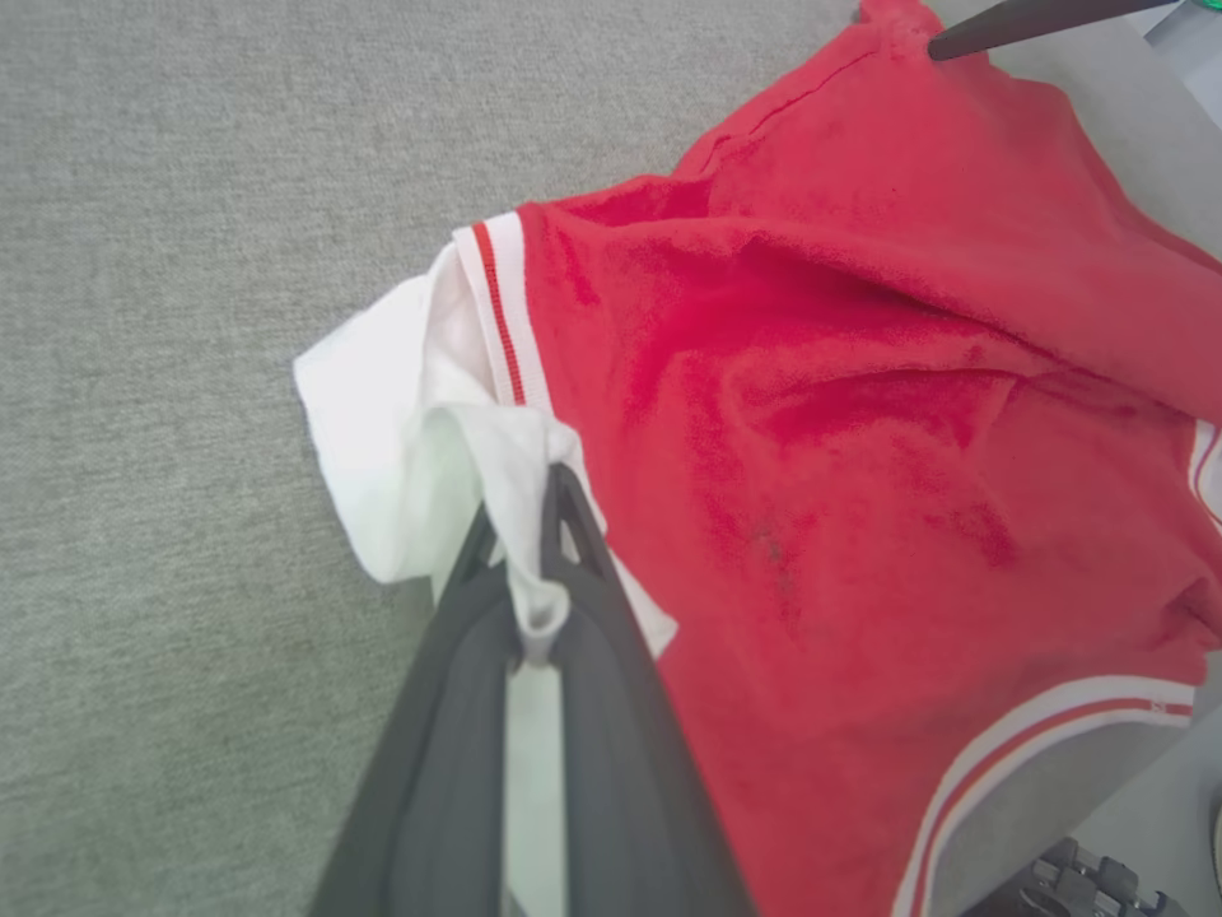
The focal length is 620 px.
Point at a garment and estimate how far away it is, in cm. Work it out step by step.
Pixel: (943, 409)
Opposite edges: (727, 119), (1097, 725)
Size in pixels = sqrt((1097 - 727)**2 + (725 - 119)**2) = 710 px
Physical size ~ 22.6 cm
Distance from the camera = focal length * physical size / size in pixels = 620 * 22.6 / 710 = 19.7 cm
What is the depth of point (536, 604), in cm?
7.3
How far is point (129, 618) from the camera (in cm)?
11.6
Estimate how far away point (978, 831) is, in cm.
17.4
